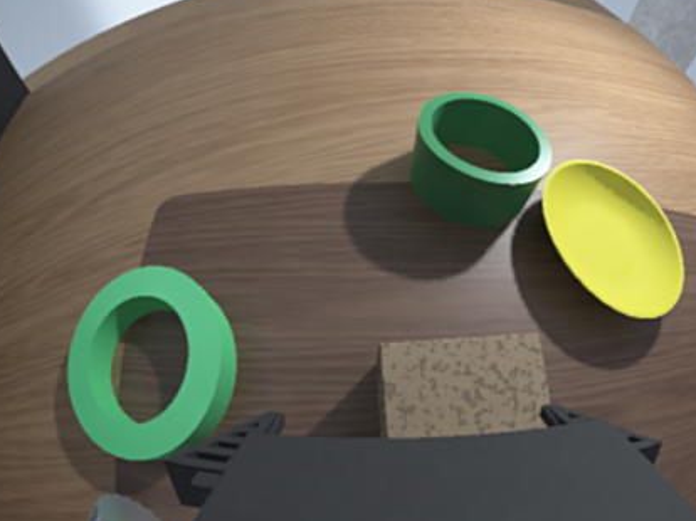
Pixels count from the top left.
1. Measure the sideways offset of the roll of tape at (466, 184) from the jaws. Use mm.
right 37 mm
2. Euclidean distance, fingertips → the roll of tape at (200, 382), in mm?
112 mm
3. If the gripper were to line up with the bowl at (612, 237), would it shift left or right?
right
4. Q: lateral offset of the spot at pixel (15, 246) from the end effector's fingertips. Use mm.
left 378 mm
5. If I wanted my jaws lined up with the spot at pixel (19, 360), how far would I slide sideways, in mm?
left 307 mm
